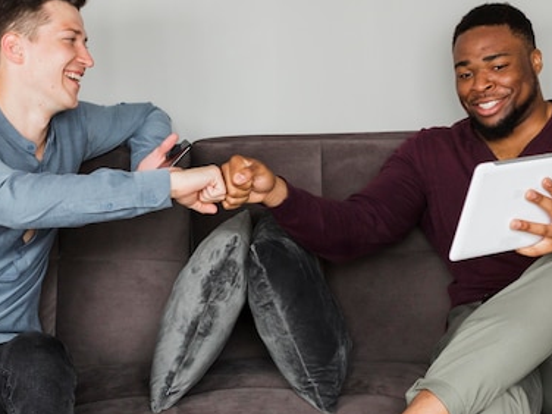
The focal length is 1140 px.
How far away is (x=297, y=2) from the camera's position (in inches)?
131

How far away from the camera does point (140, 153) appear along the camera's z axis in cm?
288

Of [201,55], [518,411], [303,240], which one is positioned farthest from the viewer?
[201,55]

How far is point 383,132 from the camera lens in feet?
9.90

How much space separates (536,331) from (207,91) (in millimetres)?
1447

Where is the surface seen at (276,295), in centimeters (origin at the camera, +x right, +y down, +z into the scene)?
(0, 20, 251)

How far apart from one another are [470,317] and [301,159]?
843 mm

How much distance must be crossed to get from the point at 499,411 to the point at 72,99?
46.6 inches

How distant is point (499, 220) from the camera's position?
7.26 ft

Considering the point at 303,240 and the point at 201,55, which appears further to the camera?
the point at 201,55

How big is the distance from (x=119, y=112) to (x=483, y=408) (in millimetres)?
1259

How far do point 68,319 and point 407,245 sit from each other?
0.89 meters

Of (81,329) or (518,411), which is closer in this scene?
(518,411)

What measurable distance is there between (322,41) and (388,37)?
192 millimetres

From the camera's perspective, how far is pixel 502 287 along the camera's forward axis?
8.95ft

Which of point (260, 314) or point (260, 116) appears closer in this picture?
point (260, 314)

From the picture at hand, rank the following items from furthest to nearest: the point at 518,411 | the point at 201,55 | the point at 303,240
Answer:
the point at 201,55 → the point at 303,240 → the point at 518,411

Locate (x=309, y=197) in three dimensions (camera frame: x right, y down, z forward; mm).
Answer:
(77, -22, 2667)

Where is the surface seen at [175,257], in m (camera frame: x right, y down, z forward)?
(-0.26, 0.13, 2.92)

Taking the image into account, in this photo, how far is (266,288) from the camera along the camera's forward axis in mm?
2506

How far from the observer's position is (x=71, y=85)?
2610 millimetres

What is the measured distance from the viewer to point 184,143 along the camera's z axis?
114 inches

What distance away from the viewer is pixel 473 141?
285cm
